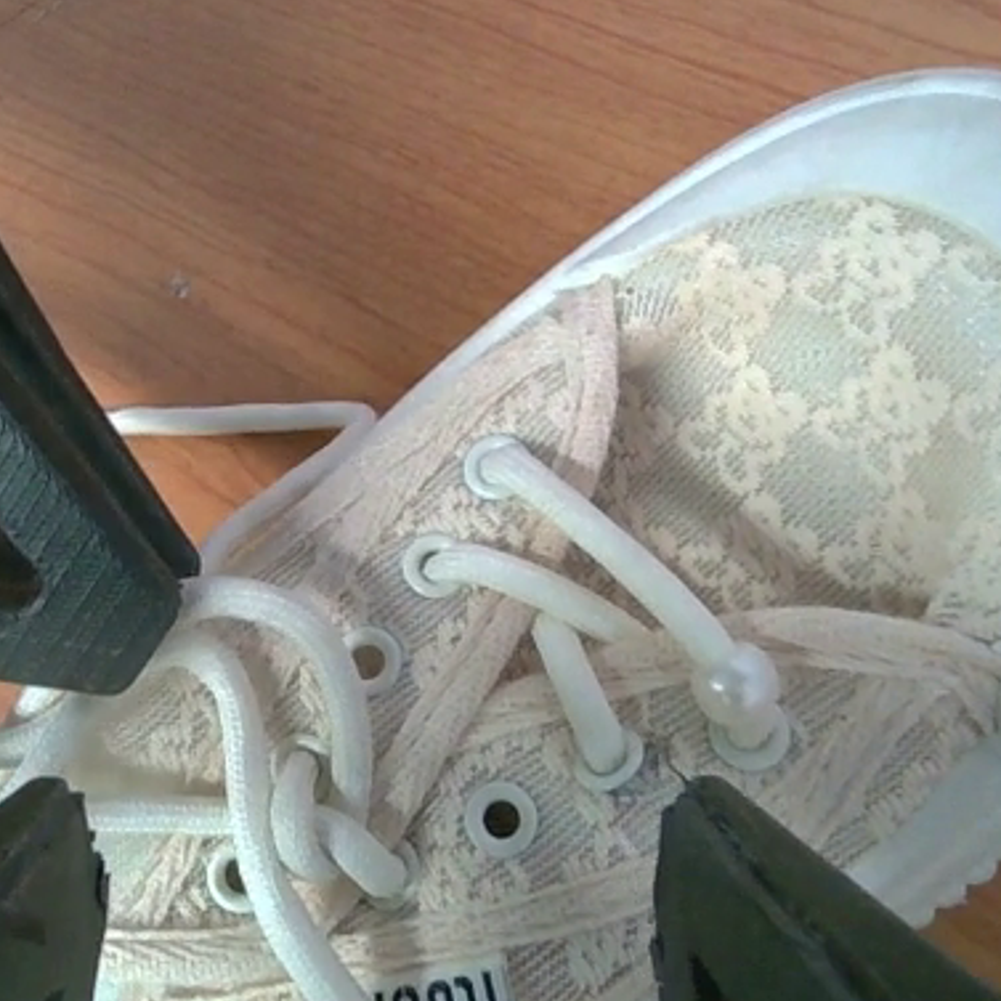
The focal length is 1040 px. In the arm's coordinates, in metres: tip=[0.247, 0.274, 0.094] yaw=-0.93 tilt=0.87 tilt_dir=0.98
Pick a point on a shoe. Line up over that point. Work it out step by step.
Shoe: at (805, 500)
Spot straight below the gripper: (470, 838)
Error right in the picture: about 0.042 m
Error up in the picture: about 0.043 m
Picture right, in the arm's axes = (cos(yaw), sin(yaw)) = (cos(-0.93), sin(-0.93)) = (0.598, -0.802)
Picture up, in the arm's axes = (-sin(yaw), cos(yaw)) = (0.802, 0.598)
Move = error right * picture right + error up * picture up = 0.042 * (0.598, -0.802) + 0.043 * (0.802, 0.598) = (0.060, -0.008) m
Goal = tip + move = (0.247, 0.274) + (0.060, -0.008) = (0.307, 0.266) m
Distance to move = sqrt(0.060^2 + (-0.008)^2) = 0.061 m
Lined up to begin with (within 0.02 m)? 0.061 >= 0.02, so no
